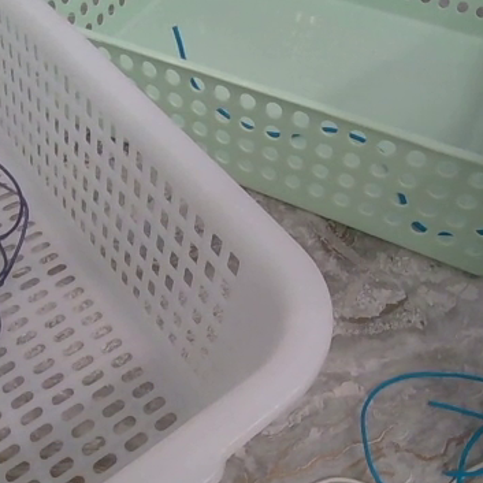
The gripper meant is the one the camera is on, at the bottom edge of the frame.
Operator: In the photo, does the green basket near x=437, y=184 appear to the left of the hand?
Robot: No.
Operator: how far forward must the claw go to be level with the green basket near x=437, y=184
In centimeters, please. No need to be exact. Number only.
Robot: 18
